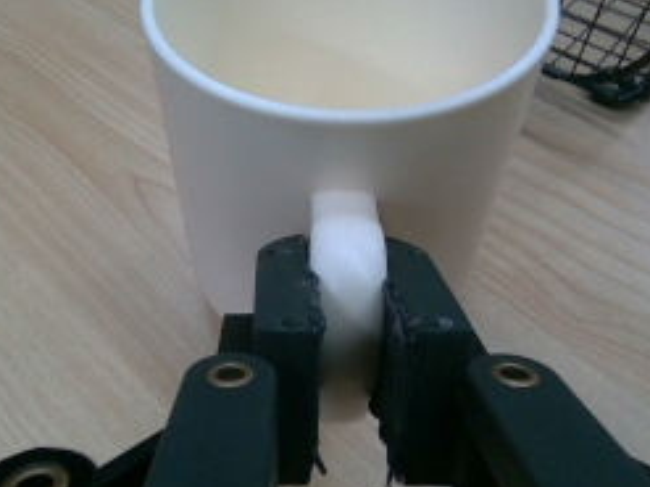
* **pixel <151, 319> depth value:** 17.5 centimeters.
* **pixel <275, 151> depth value:** 8.9 centimeters.
* **pixel <1, 472> depth value:** 5.4 centimeters.
* **pixel <380, 11> depth value:** 15.4 centimeters.
